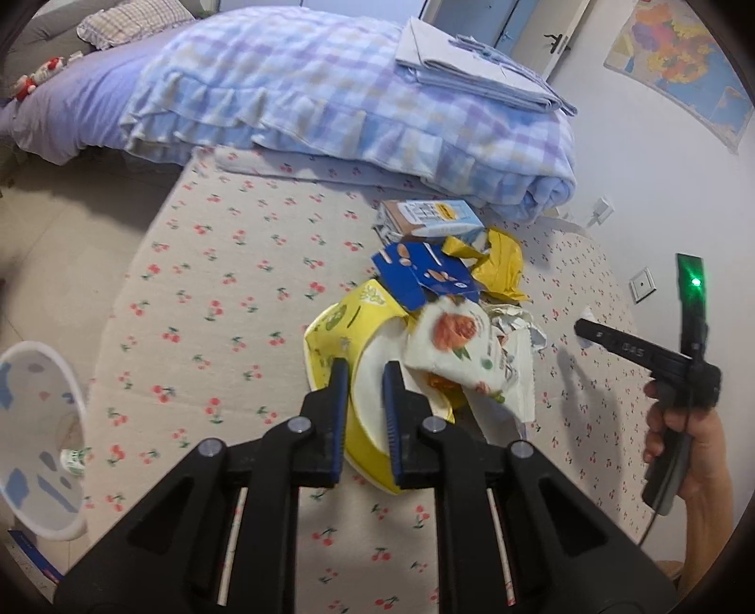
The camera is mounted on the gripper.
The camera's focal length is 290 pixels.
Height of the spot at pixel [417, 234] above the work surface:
0.031 m
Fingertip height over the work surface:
0.081 m
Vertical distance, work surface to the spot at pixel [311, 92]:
0.093 m
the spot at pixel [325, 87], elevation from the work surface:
0.102 m
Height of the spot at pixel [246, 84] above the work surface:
0.086 m
